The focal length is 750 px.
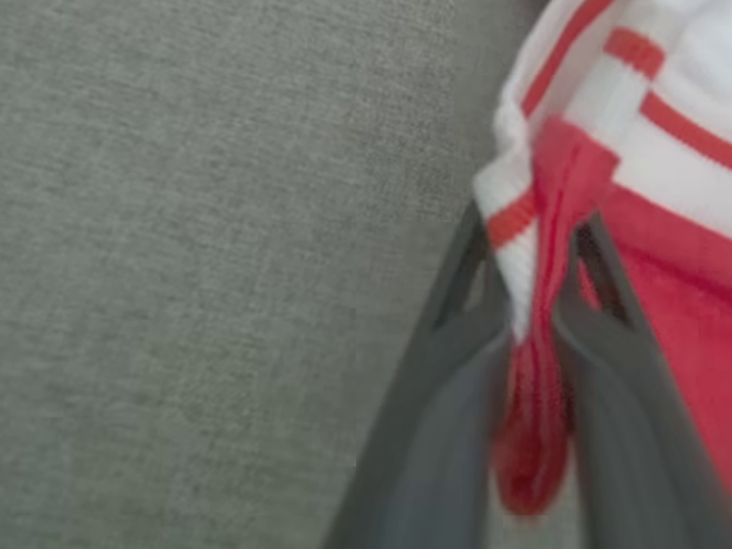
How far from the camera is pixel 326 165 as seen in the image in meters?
0.158

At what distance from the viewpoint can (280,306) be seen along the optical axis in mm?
148

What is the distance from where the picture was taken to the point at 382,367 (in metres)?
0.145

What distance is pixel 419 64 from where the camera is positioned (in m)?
0.169

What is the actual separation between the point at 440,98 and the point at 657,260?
0.060 meters

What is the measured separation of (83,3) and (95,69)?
17 millimetres

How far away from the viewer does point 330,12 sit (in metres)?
0.172

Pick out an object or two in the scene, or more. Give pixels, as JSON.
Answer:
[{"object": "cloth", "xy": [532, 370]}]

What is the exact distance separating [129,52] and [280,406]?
0.079 metres

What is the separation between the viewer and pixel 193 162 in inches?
6.11

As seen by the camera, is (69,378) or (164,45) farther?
(164,45)

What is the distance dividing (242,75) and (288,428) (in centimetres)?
7.3

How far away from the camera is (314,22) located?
0.170 metres

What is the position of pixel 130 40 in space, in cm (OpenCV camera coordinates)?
(-4.8, -4.9, 16.4)

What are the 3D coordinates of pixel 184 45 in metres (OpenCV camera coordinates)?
(-0.038, -0.048, 0.165)

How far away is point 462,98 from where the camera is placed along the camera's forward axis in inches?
6.57
